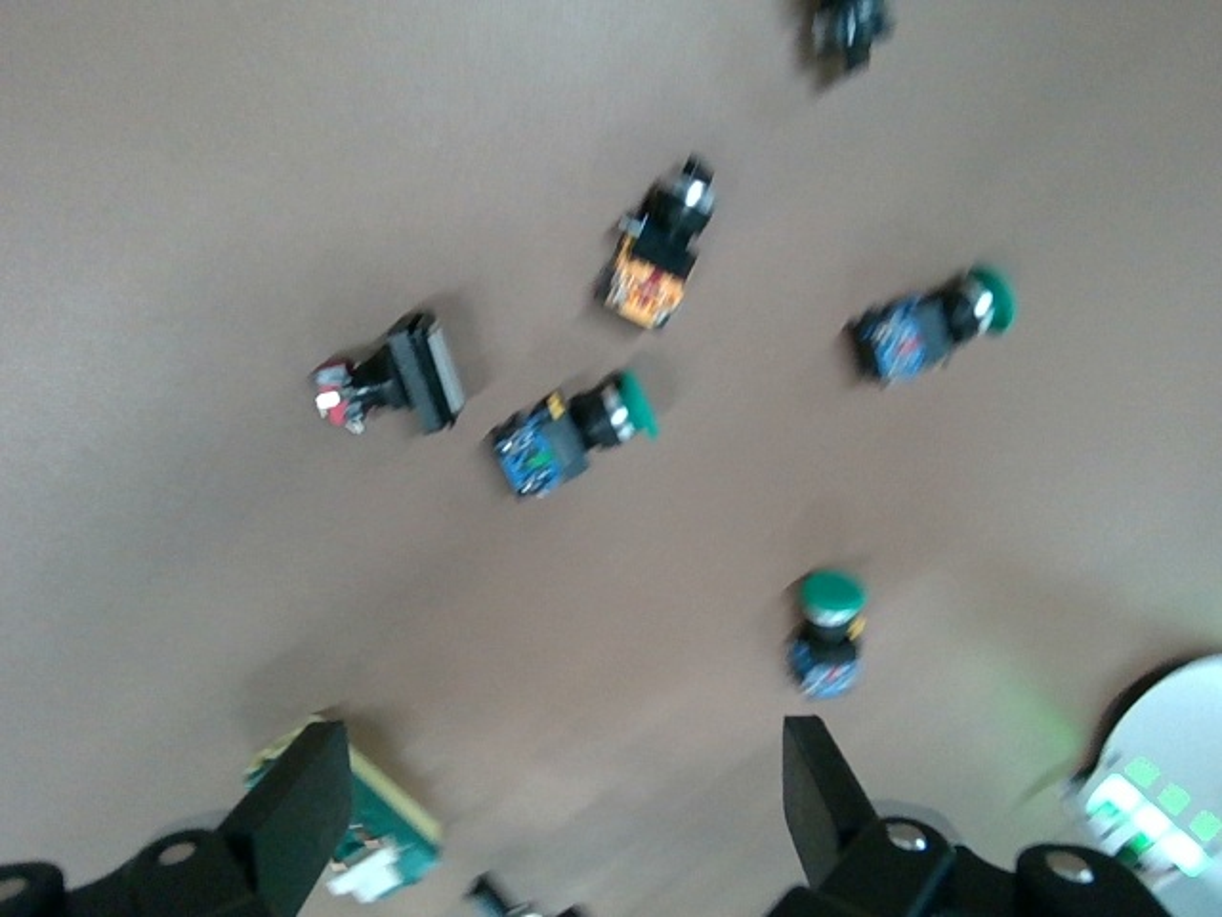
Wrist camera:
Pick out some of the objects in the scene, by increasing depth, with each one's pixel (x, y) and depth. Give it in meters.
- small black object: [413, 367], 0.326 m
- small black object: [644, 283], 0.341 m
- small robot with green top: [911, 335], 0.381 m
- small robot with green top: [823, 656], 0.454 m

